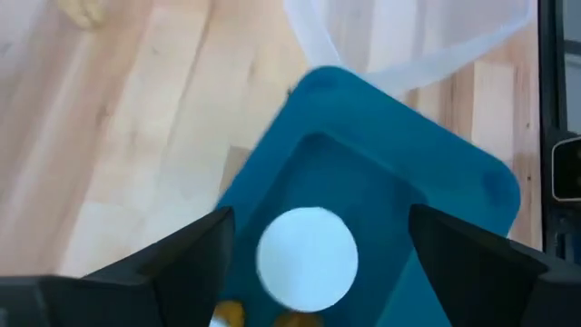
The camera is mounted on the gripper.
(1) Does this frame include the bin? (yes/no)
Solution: Yes
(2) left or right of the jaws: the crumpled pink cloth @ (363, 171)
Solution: Can't see any crumpled pink cloth
